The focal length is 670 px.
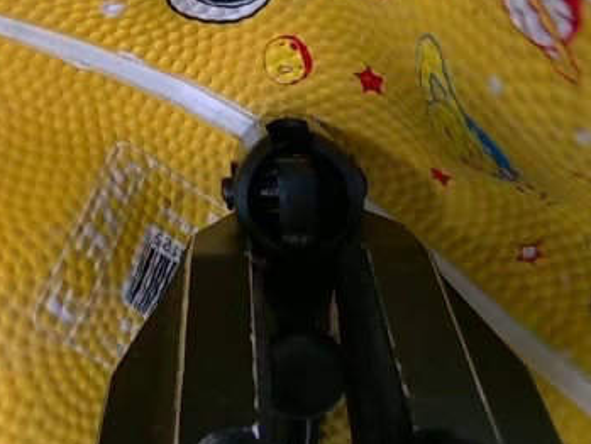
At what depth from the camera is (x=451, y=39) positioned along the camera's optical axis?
7.4cm

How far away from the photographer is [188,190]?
0.10 m

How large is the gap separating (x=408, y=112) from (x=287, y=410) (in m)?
0.04

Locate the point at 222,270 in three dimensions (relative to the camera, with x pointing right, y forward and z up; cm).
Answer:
(-0.9, 7.7, -0.6)

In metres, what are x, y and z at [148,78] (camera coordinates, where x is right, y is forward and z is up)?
(-0.022, 0.096, 0.021)

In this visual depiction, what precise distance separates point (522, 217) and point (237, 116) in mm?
42

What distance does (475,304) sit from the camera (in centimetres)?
9.8

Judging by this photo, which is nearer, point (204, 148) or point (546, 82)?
point (546, 82)

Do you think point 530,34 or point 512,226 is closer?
point 530,34

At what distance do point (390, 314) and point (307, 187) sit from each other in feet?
0.07

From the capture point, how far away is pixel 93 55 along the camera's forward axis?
0.302 feet

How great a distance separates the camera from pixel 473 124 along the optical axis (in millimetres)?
81

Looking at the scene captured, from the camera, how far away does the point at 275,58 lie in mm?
94

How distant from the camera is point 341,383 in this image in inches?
3.30

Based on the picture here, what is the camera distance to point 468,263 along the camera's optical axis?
9.8 cm

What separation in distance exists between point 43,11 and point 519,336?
0.08 metres
